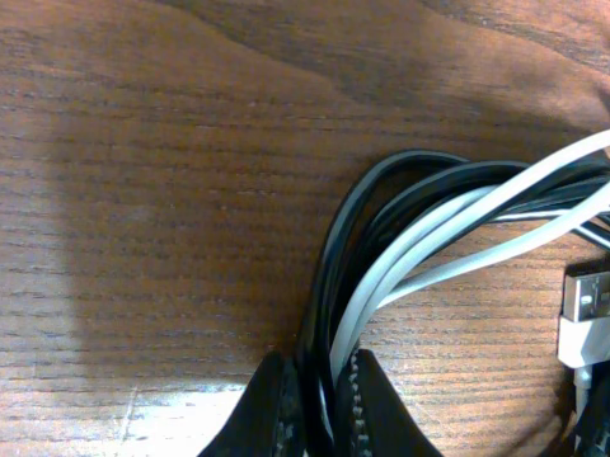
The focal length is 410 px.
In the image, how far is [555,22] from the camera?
3.59 inches

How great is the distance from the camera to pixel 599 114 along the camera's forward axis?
0.098m

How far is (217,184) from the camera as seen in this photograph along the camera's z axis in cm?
8.7

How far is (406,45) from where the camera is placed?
0.087 metres

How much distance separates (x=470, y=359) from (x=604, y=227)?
0.048m

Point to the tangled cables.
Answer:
(469, 202)

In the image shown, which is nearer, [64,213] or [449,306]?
[64,213]

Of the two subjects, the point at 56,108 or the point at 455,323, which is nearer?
the point at 56,108

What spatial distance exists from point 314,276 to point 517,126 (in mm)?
60

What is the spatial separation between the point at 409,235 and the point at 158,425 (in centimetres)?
7.2

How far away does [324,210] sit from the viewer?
0.301ft

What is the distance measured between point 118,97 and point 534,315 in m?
0.113

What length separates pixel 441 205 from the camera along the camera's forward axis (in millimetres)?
89

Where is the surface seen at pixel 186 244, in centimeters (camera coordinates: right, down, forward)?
(-2.5, 0.3, 8.8)

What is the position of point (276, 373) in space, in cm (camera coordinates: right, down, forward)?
(-0.5, 2.6, 7.4)

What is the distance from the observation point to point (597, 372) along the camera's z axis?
11.0cm

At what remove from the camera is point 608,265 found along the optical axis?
0.109 m
